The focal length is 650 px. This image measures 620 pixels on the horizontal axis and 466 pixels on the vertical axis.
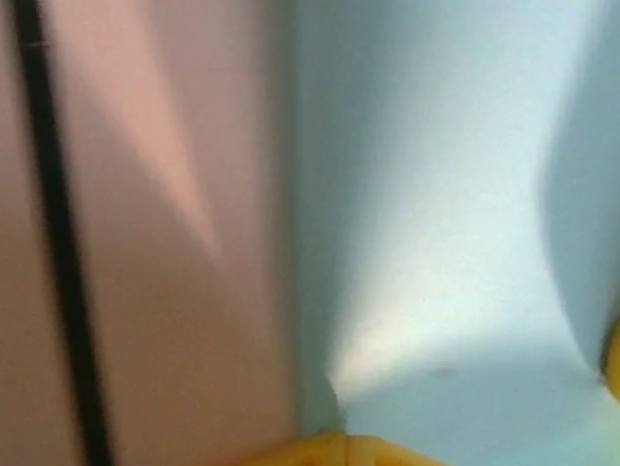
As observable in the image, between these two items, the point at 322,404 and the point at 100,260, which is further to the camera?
the point at 322,404

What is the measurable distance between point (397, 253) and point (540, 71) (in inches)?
1.77

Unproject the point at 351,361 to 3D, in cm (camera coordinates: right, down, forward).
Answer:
(0.6, 1.9, 9.5)

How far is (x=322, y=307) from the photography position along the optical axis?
91 millimetres

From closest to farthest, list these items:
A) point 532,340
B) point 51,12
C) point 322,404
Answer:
point 51,12 < point 322,404 < point 532,340

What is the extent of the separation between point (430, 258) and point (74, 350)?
55 mm

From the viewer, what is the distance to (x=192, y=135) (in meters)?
0.077

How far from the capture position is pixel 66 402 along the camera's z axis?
0.234 feet

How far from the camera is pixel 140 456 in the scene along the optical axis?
0.253 ft

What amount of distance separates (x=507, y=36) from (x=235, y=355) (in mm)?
69

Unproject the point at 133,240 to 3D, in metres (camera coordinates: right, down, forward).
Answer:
(-0.020, 0.001, 0.074)

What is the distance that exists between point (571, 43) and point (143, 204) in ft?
0.285

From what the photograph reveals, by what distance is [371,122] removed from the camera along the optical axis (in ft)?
0.304

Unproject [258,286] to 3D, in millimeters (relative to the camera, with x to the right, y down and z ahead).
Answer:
(-7, 7, 84)

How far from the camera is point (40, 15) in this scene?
0.066 meters

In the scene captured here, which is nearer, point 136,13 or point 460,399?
point 136,13

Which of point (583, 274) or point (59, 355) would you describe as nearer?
point (59, 355)

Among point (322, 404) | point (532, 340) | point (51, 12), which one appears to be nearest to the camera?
point (51, 12)

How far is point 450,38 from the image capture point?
10.0cm

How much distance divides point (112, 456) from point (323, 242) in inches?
1.49

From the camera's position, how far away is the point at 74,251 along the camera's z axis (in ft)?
0.231

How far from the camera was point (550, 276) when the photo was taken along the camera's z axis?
122 millimetres

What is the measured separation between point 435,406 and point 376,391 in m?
0.014
